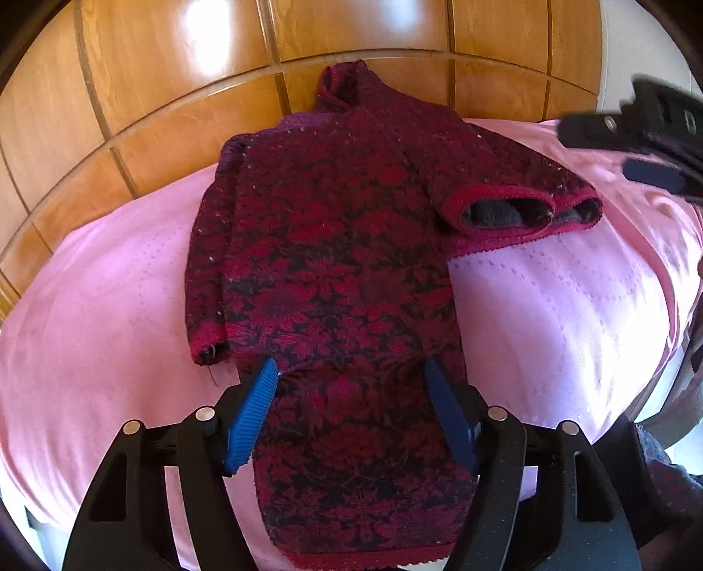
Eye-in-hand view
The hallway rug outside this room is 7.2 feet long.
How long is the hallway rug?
The hallway rug is 7.2 feet long.
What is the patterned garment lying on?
A pink cloth-covered surface.
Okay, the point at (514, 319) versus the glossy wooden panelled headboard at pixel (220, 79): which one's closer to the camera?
Should be the point at (514, 319).
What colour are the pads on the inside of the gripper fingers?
The pads on the gripper fingers are blue.
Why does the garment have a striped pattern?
It's floral, not striped.
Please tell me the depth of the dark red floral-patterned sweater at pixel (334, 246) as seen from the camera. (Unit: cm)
It's roughly 14.8 centimetres from the lens.
